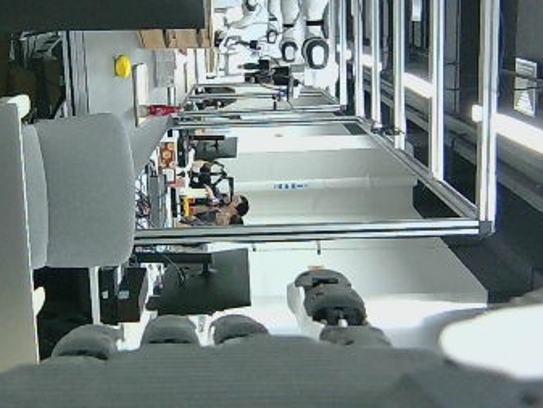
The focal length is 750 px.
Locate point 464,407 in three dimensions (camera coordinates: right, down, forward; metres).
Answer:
(0.020, 0.021, 0.083)

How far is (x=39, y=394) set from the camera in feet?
0.337

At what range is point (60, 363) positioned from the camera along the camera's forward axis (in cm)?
11.4

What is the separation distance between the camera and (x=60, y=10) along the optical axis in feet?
2.370

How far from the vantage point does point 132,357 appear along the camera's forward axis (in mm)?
113

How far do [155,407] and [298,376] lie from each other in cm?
2.0

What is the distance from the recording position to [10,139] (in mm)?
735

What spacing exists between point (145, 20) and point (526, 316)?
2.138ft

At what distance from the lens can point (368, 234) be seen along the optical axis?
85.49 inches

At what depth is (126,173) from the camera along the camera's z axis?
4.308 feet

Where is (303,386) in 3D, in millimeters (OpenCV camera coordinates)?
(4, 24, 103)

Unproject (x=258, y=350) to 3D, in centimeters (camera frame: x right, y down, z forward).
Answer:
(-0.2, 2.2, 11.5)

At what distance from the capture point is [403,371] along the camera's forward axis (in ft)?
0.358

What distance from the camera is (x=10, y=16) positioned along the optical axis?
2.391ft
